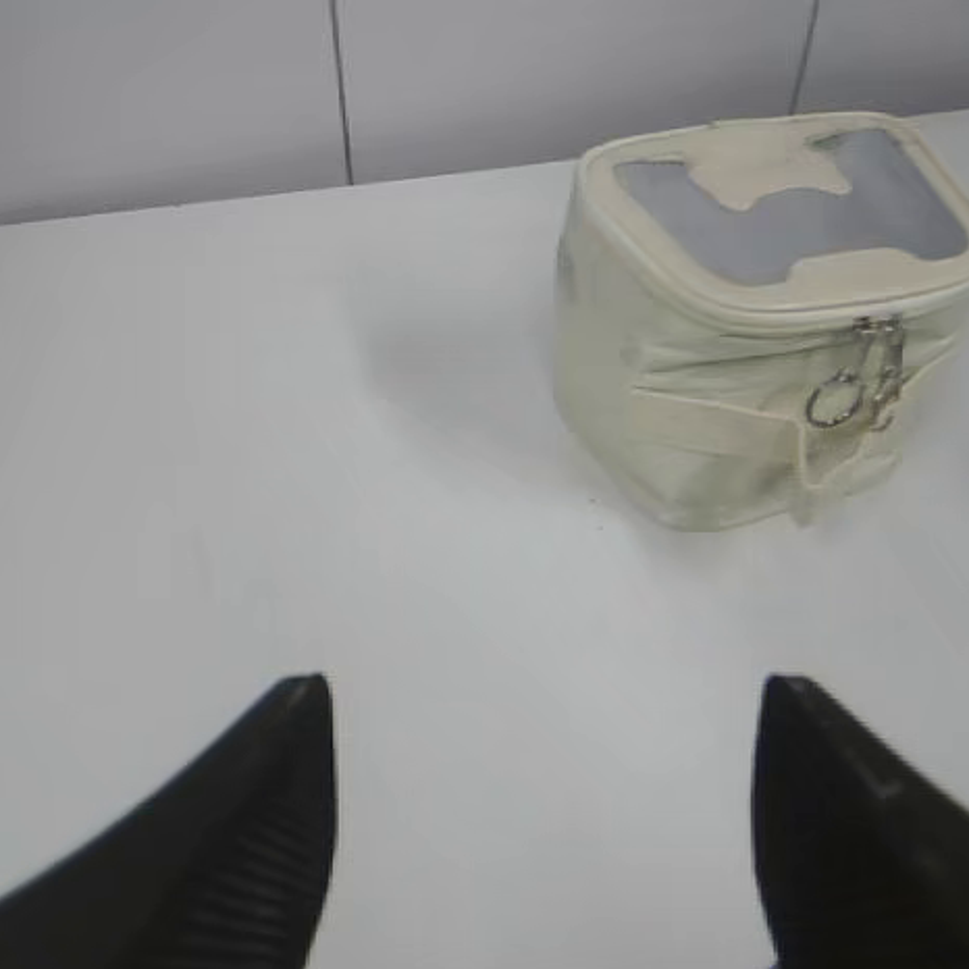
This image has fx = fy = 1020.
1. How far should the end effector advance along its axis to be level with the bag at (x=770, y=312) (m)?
0.293
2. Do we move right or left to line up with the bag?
right
